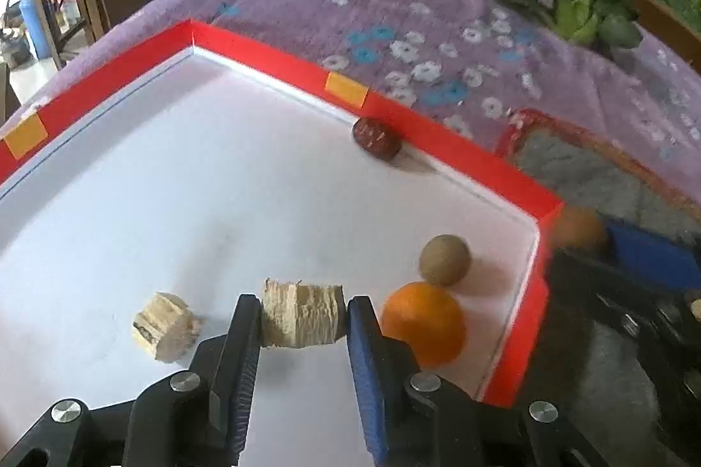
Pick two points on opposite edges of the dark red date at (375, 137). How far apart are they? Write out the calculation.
True span ≈ 2.8 cm
Endpoints: (355, 122), (397, 154)
Apparent span = √((397 - 355)² + (154 - 122)²) = 53 px
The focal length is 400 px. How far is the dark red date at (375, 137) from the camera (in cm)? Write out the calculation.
Depth = focal length · true span / apparent span = 400 · 2.8 / 53 = 21.1 cm
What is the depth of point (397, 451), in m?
0.065
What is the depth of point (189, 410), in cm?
7.2
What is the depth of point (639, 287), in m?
0.082
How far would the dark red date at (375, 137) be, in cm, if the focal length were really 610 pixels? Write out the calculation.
Depth = focal length · true span / apparent span = 610 · 2.8 / 53 = 32.2 cm
